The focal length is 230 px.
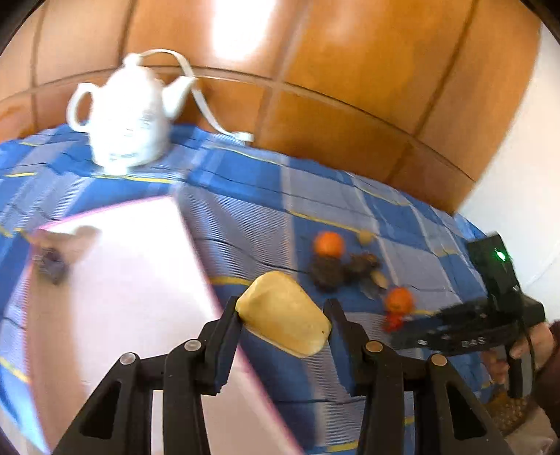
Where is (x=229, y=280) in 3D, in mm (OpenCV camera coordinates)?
(-48, 50, 205)

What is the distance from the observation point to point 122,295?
171mm

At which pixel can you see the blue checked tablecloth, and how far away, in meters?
(248, 193), 0.349 meters

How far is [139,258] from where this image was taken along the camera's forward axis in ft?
0.675

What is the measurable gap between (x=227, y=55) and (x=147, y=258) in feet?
1.400

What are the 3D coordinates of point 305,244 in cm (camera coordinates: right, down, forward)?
(3.5, 2.3, 30.8)

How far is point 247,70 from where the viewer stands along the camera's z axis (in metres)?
0.393

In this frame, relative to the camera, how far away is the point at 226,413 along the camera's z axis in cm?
12.7

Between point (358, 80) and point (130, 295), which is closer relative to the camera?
point (130, 295)

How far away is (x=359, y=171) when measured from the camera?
57.8 centimetres

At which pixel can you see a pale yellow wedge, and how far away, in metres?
[282,318], 0.093 metres

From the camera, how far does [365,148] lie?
1.742 feet

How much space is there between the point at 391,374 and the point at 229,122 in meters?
0.532

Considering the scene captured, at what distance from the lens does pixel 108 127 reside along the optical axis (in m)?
0.244

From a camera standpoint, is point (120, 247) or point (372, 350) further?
point (120, 247)

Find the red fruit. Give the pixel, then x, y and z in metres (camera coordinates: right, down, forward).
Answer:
[394, 321], at (0.142, 0.114, 0.235)

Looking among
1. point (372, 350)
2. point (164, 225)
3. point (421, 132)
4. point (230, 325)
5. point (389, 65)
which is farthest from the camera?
point (421, 132)

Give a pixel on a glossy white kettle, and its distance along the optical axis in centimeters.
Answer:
(127, 116), 24.9 centimeters

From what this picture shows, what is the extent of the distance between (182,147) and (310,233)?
1.024 feet

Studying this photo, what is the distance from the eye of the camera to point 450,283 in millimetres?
356

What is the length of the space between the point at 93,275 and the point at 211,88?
16.99 inches

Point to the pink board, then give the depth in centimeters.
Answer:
[119, 299], 16.6 centimeters
